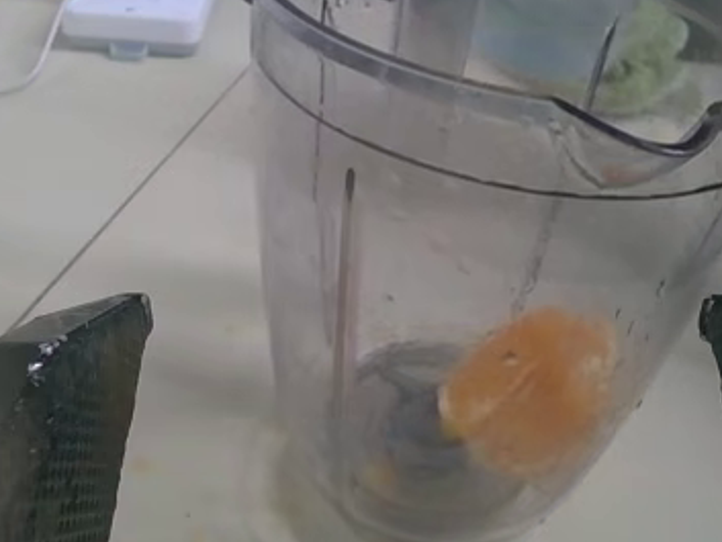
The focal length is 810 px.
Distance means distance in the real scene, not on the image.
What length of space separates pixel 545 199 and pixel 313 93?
4.6 cm

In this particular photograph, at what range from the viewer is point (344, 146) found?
0.150 m

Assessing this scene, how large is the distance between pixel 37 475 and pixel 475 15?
0.196 m

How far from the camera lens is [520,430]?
20.5 cm

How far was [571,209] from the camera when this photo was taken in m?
0.138

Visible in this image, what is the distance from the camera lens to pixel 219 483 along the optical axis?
27.0 centimetres

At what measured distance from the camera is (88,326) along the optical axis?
0.080 metres

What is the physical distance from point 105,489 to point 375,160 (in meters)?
0.084

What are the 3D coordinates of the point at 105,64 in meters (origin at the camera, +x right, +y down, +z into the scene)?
(-0.156, -0.126, 0.485)

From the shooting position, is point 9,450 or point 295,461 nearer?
point 9,450

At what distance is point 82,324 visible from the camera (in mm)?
80

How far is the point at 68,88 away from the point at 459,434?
351mm

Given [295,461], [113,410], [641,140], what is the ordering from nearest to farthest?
[113,410]
[641,140]
[295,461]

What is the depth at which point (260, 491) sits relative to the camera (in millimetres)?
269

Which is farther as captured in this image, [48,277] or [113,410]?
[48,277]

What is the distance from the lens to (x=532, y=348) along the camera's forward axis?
7.03 inches

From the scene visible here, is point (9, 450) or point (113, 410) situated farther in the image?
point (113, 410)

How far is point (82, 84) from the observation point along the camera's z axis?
0.465 meters

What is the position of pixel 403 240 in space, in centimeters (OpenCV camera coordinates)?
(0.8, -0.6, 16.0)

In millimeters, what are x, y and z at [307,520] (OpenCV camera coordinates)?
(-17, 81, 263)

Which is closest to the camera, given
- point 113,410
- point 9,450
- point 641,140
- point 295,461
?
point 9,450

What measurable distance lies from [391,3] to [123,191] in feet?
0.692

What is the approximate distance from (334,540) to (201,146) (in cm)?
24.1
